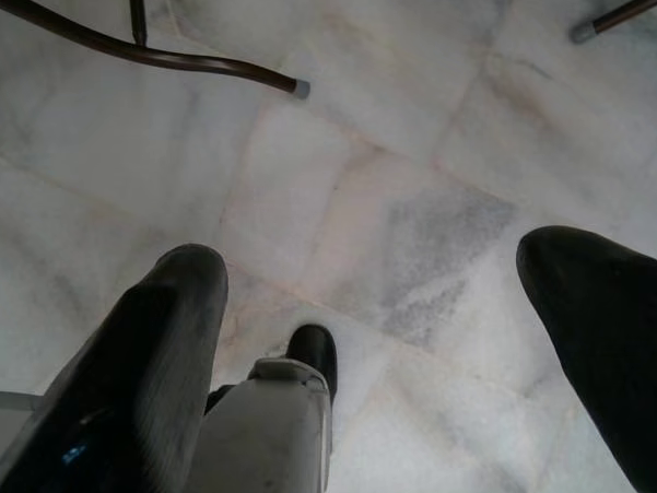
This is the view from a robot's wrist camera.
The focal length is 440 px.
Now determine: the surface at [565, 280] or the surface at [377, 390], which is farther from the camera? The surface at [377, 390]
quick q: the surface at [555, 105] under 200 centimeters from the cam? Yes
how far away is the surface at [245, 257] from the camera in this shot 64.9 centimeters
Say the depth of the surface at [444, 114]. 65.5 centimeters
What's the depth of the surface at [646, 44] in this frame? 64.9 centimeters
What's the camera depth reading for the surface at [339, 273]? 64.1 centimeters
